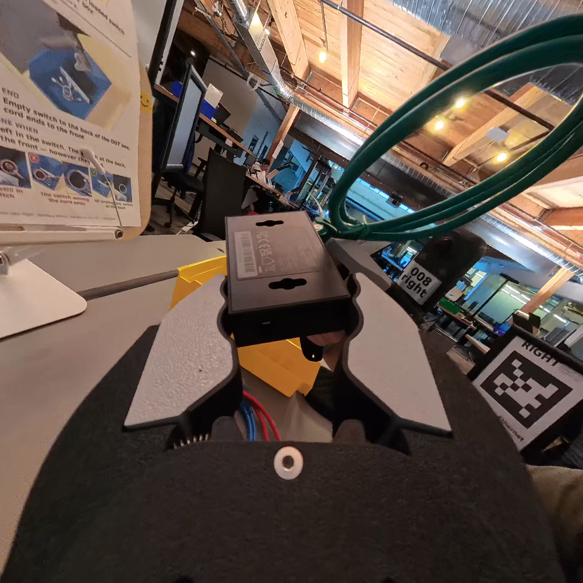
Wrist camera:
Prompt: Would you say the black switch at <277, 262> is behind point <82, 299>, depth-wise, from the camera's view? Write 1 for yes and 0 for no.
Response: 0

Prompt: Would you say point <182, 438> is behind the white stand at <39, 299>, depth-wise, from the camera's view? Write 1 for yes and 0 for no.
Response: 0

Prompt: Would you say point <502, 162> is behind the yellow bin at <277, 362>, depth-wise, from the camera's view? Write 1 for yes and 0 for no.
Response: 1

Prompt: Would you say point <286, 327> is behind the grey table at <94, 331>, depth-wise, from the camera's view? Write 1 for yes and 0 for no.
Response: 0

